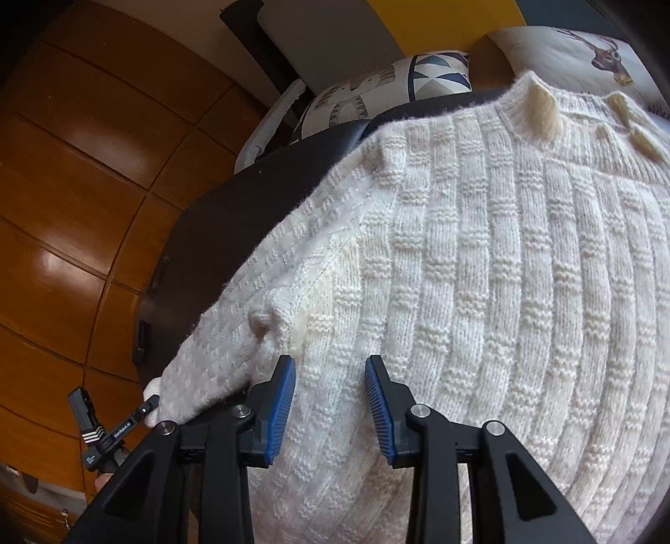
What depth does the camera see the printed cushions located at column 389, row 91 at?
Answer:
40.4 centimeters
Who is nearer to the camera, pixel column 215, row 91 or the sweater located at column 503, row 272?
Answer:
the sweater located at column 503, row 272
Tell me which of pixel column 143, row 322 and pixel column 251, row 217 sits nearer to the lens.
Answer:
pixel column 251, row 217
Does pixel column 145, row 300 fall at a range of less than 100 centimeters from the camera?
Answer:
yes
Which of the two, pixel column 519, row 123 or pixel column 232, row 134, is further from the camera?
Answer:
pixel column 232, row 134
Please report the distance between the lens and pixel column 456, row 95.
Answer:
18.0 centimeters
